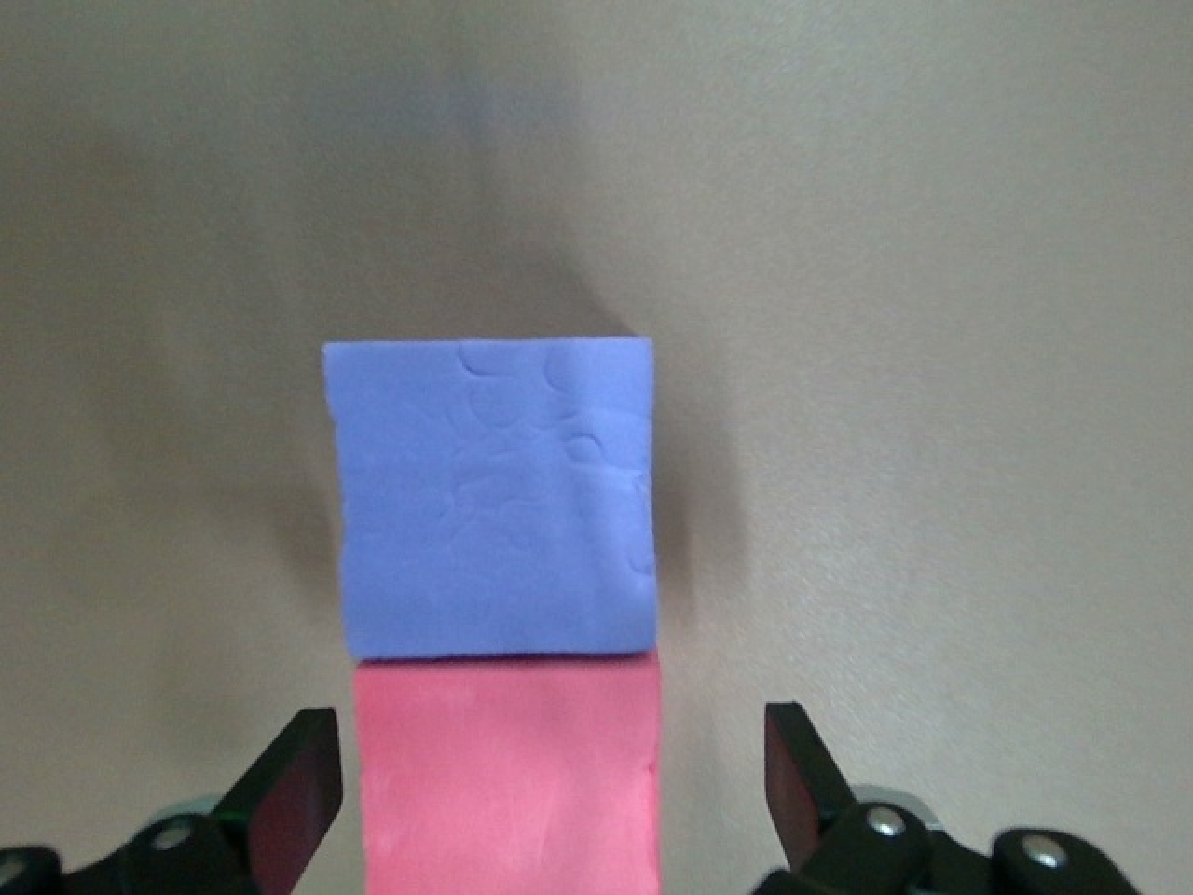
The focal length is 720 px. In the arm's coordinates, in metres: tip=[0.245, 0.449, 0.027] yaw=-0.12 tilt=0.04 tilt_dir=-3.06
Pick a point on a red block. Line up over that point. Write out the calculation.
Red block: at (506, 791)
Going straight down, the gripper lands at: (553, 713)
Offset right in the picture: about -0.006 m
Offset up in the picture: about -0.002 m
Picture right, in the arm's axes = (cos(yaw), sin(yaw)) = (cos(-0.12), sin(-0.12)) = (0.993, -0.120)
Picture up, in the arm's axes = (-sin(yaw), cos(yaw)) = (0.120, 0.993)
Move = offset right * picture right + offset up * picture up = -0.006 * (0.993, -0.120) + (-0.002) * (0.120, 0.993) = (-0.006, -0.001) m
Goal = tip + move = (0.245, 0.449) + (-0.006, -0.001) = (0.239, 0.448) m
Length of the move = sqrt((-0.006)^2 + (-0.001)^2) = 0.006 m
Already lined up (within 0.02 m)? 0.006 < 0.02, so yes
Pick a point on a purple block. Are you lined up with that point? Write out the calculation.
Purple block: at (494, 500)
Going straight down, the gripper lands at: (553, 713)
Offset right in the picture: about -0.007 m
Offset up in the picture: about 0.055 m
Picture right, in the arm's axes = (cos(yaw), sin(yaw)) = (cos(-0.12), sin(-0.12)) = (0.993, -0.120)
Picture up, in the arm's axes = (-sin(yaw), cos(yaw)) = (0.120, 0.993)
Move = offset right * picture right + offset up * picture up = -0.007 * (0.993, -0.120) + 0.055 * (0.120, 0.993) = (0.000, 0.055) m
Goal = tip + move = (0.245, 0.449) + (0.000, 0.055) = (0.245, 0.504) m
Length of the move = sqrt(0.000^2 + 0.055^2) = 0.055 m
Lined up (within 0.02 m)? 0.055 >= 0.02, so no
